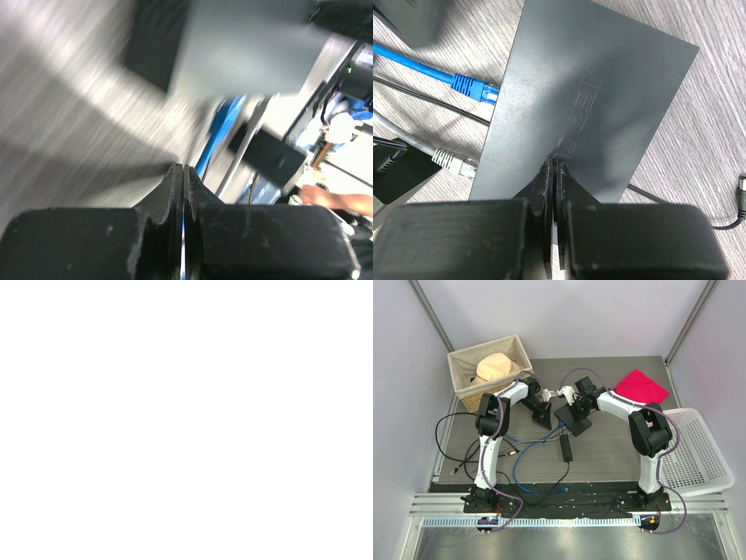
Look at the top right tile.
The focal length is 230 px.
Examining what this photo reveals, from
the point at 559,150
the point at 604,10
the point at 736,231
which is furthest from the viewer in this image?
the point at 736,231

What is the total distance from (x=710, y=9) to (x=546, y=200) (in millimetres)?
154

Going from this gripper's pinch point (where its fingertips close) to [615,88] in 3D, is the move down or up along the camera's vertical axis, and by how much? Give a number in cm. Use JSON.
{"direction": "up", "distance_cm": 4.7}

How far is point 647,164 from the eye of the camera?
0.18 metres

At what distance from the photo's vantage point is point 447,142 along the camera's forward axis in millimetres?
178

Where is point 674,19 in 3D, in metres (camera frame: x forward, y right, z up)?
(0.144, 0.072, 0.076)

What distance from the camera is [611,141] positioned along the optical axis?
0.14 meters

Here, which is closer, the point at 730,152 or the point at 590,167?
the point at 590,167

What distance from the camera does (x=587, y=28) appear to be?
0.12m

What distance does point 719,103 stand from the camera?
0.16 meters

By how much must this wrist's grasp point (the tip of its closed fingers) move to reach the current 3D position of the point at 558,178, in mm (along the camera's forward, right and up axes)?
(-39, 2, -1)

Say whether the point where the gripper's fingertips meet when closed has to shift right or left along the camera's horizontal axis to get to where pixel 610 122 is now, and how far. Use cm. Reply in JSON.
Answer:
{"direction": "right", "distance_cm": 3.3}

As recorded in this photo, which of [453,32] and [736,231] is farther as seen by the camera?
[736,231]

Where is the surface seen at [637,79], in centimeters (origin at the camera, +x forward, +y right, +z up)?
(13.0, 4.4, 3.5)

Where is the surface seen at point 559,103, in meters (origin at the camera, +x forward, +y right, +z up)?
(0.136, -0.001, 0.021)

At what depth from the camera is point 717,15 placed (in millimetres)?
142

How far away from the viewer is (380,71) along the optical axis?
16.3 cm

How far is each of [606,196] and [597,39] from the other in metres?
0.10

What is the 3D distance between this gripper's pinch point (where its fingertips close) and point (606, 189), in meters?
0.04

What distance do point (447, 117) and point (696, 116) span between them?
0.18 m

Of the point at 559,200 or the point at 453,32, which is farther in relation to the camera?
the point at 453,32

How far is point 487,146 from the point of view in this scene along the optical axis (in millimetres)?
147

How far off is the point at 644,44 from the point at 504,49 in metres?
0.09

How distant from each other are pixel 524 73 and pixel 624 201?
129 millimetres

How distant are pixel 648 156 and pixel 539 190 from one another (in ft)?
0.36

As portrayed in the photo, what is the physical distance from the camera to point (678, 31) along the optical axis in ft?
0.48

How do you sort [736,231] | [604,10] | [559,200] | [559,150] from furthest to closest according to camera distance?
[736,231], [559,150], [604,10], [559,200]
